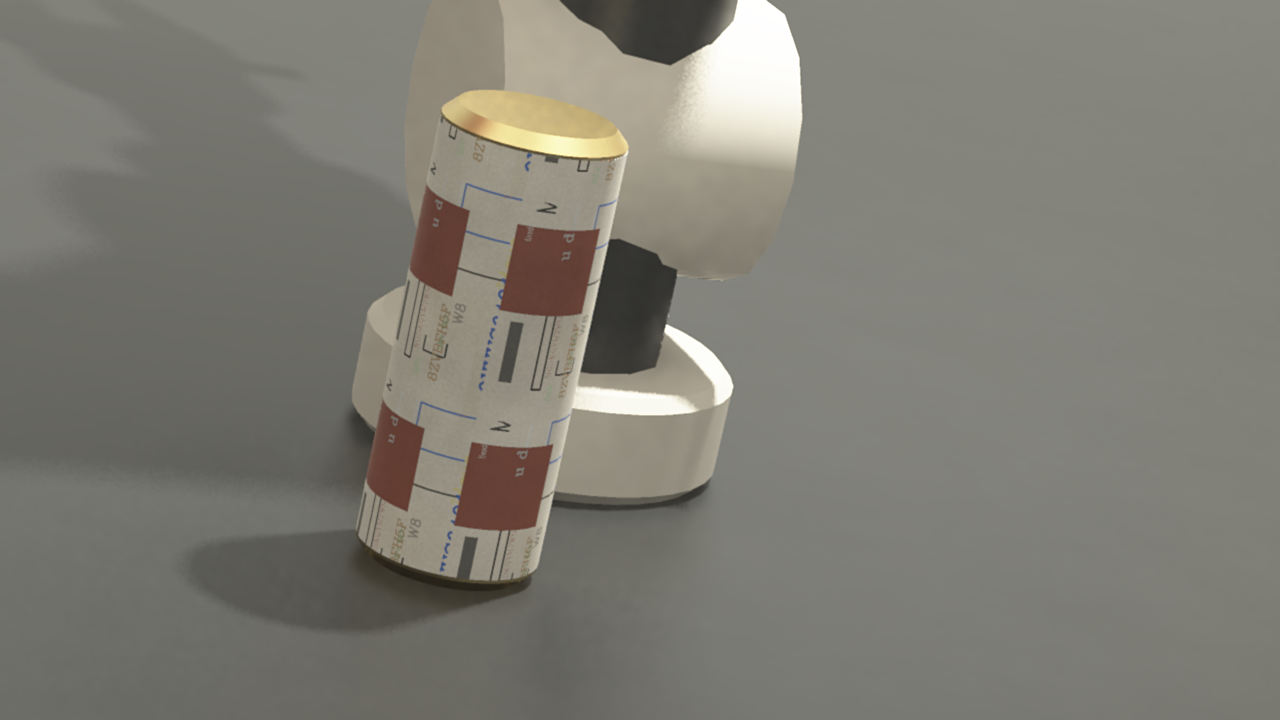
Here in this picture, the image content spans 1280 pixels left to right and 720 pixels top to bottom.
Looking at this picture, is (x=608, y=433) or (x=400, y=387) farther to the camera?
(x=608, y=433)

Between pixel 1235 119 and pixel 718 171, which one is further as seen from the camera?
pixel 1235 119

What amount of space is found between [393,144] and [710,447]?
1.273ft

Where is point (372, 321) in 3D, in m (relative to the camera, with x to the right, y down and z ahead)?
(-0.083, -0.012, 1.286)

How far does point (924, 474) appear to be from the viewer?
4.478 feet

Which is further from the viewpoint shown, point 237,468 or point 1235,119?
point 1235,119

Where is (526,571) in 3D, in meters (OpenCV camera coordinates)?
(-0.032, 0.060, 1.172)

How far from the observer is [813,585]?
1233 mm

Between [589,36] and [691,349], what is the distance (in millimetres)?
128

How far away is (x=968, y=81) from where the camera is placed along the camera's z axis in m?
1.999

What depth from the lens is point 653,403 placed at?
4.130 ft

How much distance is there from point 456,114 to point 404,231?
1.256ft

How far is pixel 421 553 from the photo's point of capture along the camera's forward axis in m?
1.157

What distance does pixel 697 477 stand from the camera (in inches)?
50.59

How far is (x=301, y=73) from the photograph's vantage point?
172.1cm

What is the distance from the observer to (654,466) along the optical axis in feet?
4.148

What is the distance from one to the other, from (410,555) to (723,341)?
328mm
